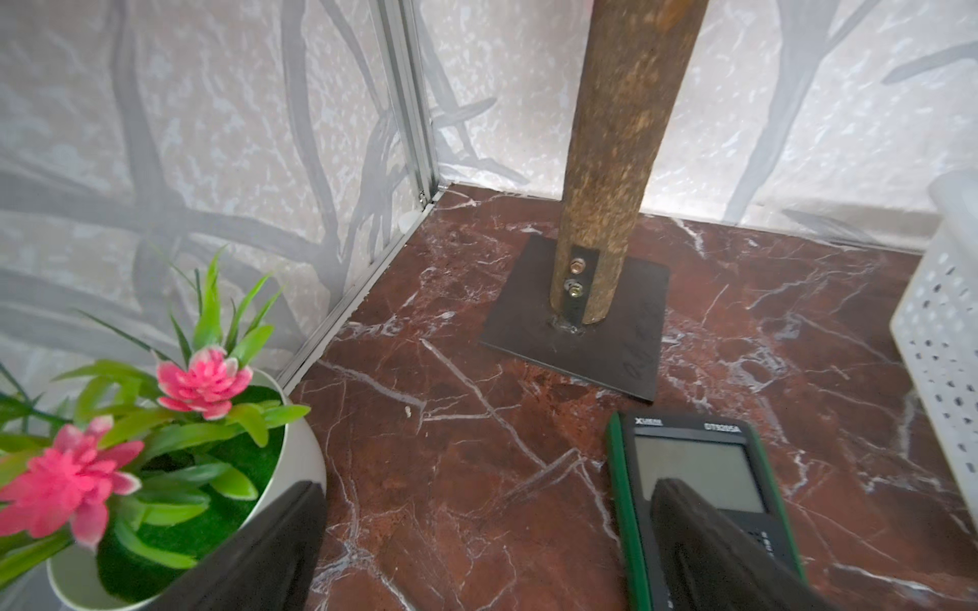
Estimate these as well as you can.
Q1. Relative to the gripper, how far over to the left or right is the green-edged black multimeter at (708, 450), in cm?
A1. right 13.2

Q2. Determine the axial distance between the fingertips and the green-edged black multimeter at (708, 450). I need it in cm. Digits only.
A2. 8.2

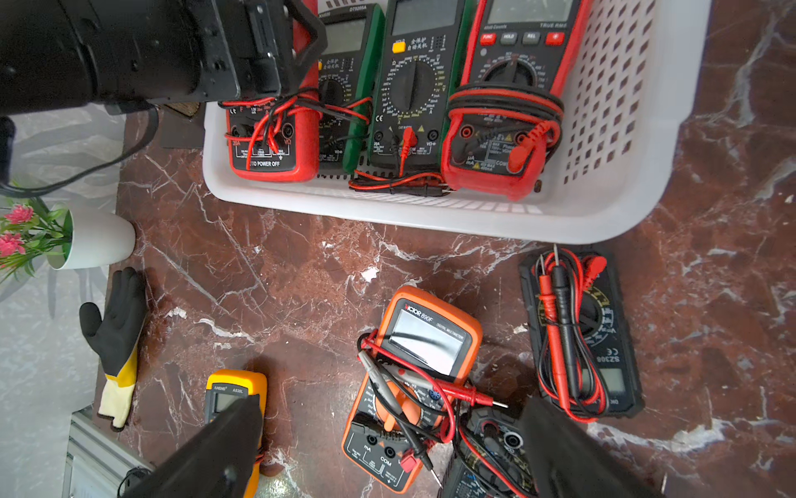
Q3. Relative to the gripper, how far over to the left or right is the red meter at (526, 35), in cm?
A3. right 9.9

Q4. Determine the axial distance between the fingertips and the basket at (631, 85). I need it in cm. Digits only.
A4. 12.4

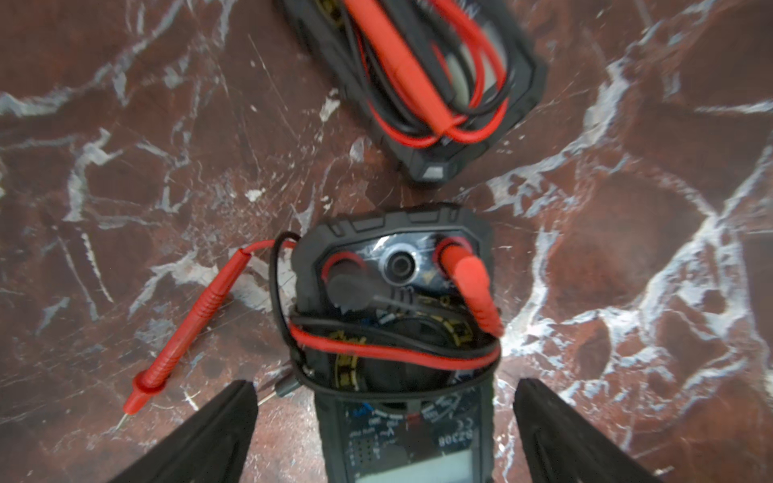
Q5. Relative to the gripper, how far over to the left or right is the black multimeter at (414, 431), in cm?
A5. right 1.1

